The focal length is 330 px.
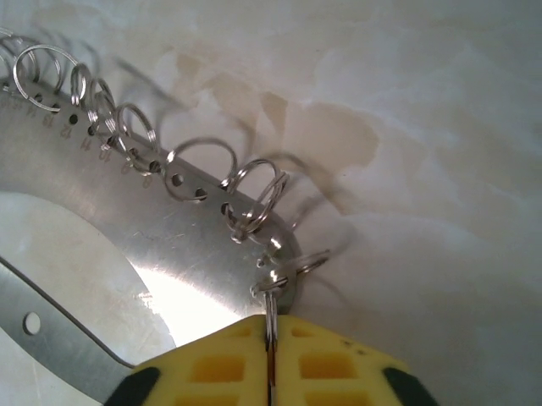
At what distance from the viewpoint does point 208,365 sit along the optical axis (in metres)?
0.071

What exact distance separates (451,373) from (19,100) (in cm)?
17.8

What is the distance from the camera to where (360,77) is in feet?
0.329

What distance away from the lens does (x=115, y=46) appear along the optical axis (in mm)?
126

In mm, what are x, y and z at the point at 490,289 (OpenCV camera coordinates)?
(56, 21, 84)

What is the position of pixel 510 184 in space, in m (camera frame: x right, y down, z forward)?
(0.063, -0.006, 0.086)

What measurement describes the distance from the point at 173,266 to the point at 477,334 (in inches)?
3.46

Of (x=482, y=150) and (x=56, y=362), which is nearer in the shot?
(x=482, y=150)

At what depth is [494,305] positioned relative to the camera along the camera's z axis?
0.274ft

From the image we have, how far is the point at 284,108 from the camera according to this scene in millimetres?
105

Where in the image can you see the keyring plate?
(182, 245)

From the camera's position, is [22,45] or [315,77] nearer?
[315,77]

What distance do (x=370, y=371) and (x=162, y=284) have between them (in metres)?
0.070

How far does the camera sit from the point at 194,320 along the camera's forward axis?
0.337 ft

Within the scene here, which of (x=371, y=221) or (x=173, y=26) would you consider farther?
(x=173, y=26)

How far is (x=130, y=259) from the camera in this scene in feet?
0.365

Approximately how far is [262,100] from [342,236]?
0.050 m

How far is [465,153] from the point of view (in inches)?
3.54
